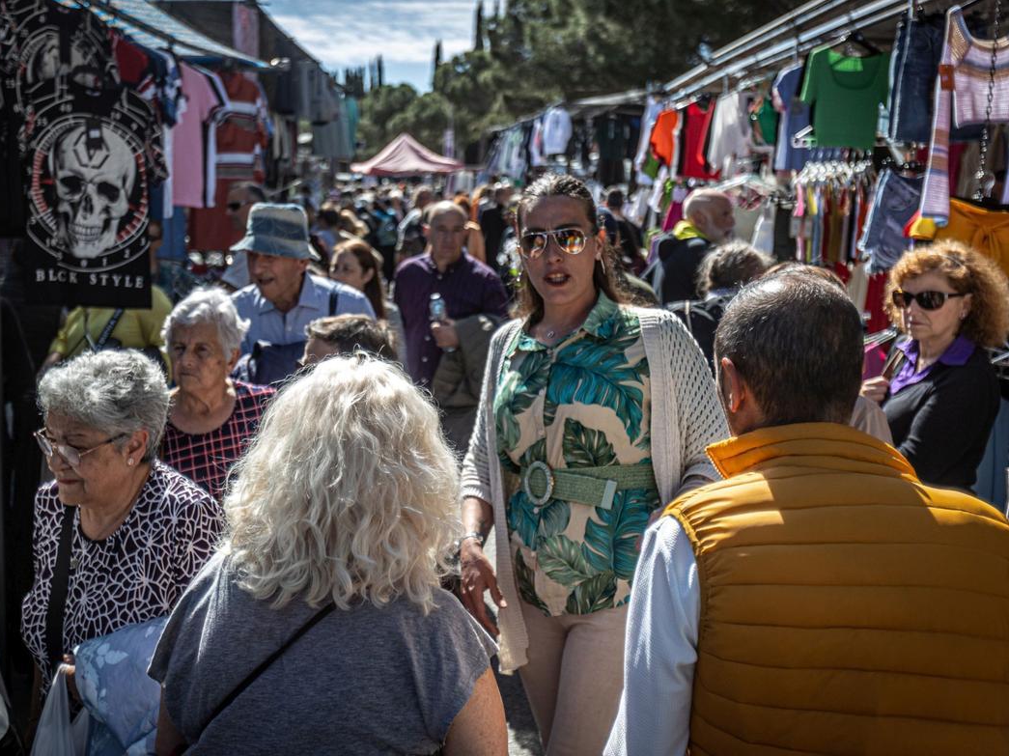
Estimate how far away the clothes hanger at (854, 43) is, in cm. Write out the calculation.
Edge pixels: (832, 46), (884, 51)
Physical size ≈ 32.4 cm
Size in pixels = √((884 - 832)² + (51 - 46)²) = 52 px
Focal length ≈ 1040 px
Depth = focal length · physical size / size in pixels = 1040 · 32.4 / 52 = 648.0 cm
